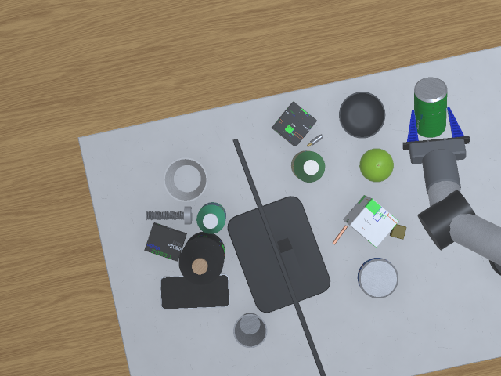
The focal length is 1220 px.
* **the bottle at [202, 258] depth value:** 2.33 meters
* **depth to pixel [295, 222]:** 2.62 meters
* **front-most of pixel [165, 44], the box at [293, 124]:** The box at [293, 124]
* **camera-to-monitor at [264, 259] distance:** 2.62 meters
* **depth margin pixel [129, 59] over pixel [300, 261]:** 0.73 meters
